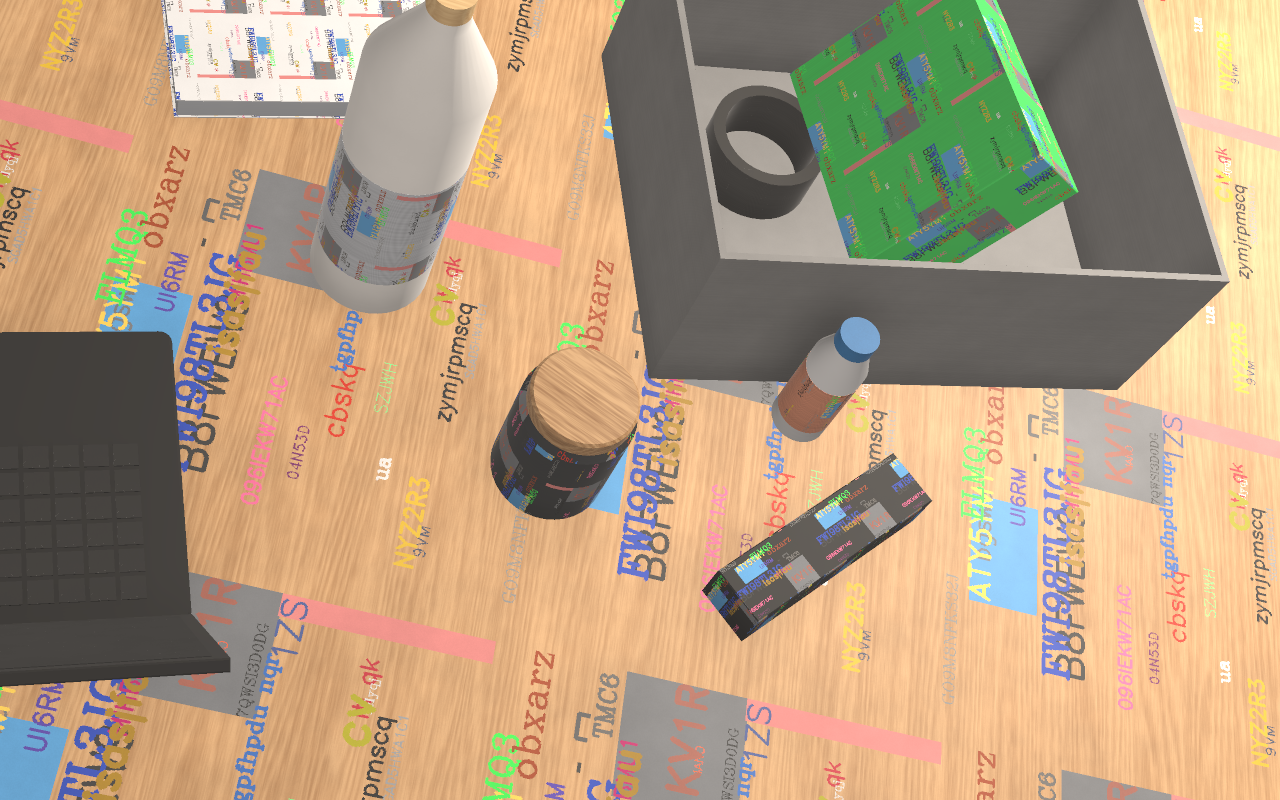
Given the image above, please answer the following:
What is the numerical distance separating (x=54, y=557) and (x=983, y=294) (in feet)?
2.18

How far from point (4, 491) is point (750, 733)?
20.54 inches

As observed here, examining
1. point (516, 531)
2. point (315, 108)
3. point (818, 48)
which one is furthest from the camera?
point (818, 48)

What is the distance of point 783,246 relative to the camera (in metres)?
1.53

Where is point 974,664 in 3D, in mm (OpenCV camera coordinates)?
(244, 193, 1405)

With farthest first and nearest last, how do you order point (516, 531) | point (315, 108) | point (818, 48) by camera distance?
point (818, 48) > point (315, 108) > point (516, 531)

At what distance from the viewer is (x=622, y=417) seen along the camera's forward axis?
4.212ft

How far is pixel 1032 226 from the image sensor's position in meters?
1.62

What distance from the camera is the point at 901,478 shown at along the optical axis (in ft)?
4.65

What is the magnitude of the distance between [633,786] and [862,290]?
1.246 feet

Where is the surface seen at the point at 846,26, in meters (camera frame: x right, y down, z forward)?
(0.169, -0.305, 1.575)

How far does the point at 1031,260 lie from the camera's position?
5.250 feet

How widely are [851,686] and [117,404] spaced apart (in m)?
0.54

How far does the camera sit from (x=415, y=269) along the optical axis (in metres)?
1.36

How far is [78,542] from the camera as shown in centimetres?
124.3

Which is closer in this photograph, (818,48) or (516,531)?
(516,531)

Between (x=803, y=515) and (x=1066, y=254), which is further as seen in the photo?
(x=1066, y=254)

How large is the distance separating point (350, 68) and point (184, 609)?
456 mm

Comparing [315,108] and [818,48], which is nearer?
[315,108]

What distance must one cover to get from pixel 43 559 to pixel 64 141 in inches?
13.14

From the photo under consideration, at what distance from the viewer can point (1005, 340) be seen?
57.51 inches

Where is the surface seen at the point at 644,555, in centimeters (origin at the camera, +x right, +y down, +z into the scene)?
(0.3, 11.0, 137.0)

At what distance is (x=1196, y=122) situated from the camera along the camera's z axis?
1738 mm
